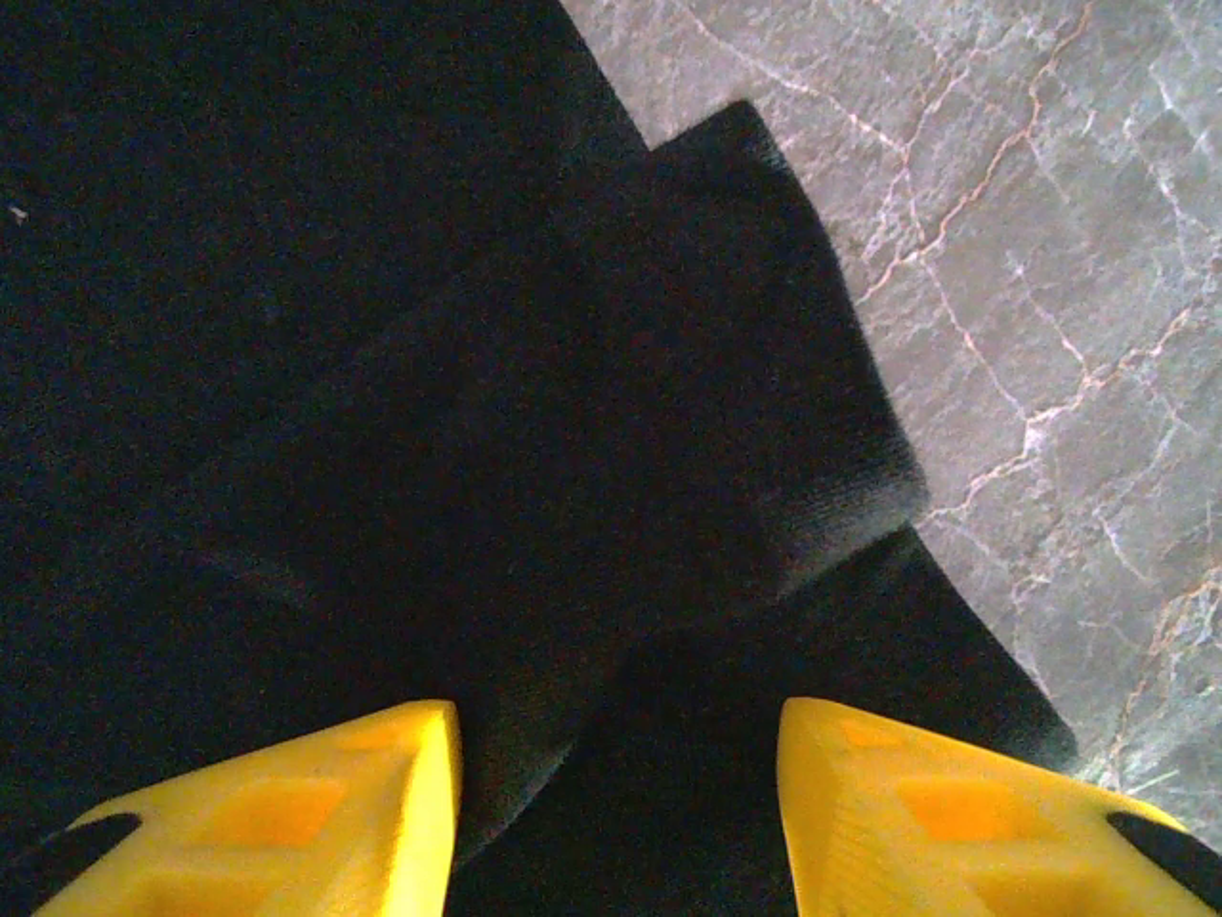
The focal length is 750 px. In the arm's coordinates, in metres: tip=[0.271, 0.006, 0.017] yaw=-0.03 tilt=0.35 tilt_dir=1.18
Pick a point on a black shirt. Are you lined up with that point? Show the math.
Black shirt: pixel (726, 383)
Where the gripper would land: (619, 724)
Error right in the image ~ 0.014 m
Error up in the image ~ 0.044 m
Image right, in the arm's axes = (cos(yaw), sin(yaw)) = (cos(-0.03), sin(-0.03)) = (1.000, -0.030)
Image up, in the arm's axes = (-sin(yaw), cos(yaw)) = (0.030, 1.000)
Move = error right * image right + error up * image up = 0.014 * (1.000, -0.030) + 0.044 * (0.030, 1.000) = (0.015, 0.044) m
Target = tip + move = (0.271, 0.006) + (0.015, 0.044) = (0.286, 0.050) m
Length of the move = sqrt(0.015**2 + 0.044**2) = 0.046 m
Lined up (within 0.02 m)? 0.046 >= 0.02, so no
